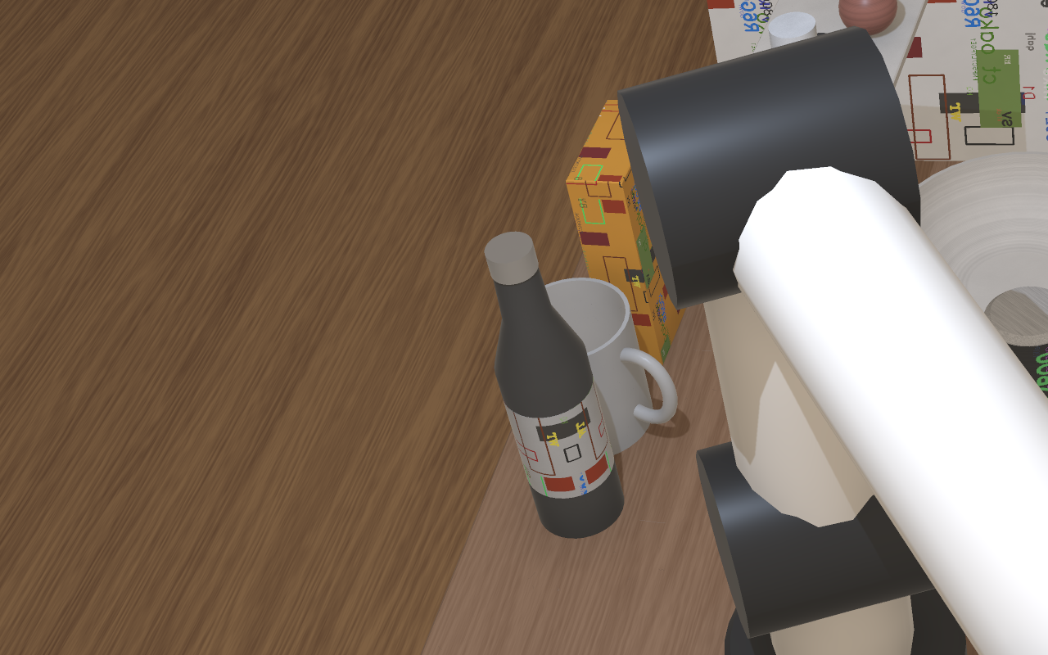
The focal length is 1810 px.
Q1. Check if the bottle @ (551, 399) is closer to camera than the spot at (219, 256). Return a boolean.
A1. True

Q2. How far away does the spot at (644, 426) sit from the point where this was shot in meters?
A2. 1.3

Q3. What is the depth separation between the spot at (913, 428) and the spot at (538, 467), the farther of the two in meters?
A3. 0.4

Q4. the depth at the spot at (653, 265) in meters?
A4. 1.3

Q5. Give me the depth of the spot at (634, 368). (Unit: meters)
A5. 1.2

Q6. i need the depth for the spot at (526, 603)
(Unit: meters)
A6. 1.2

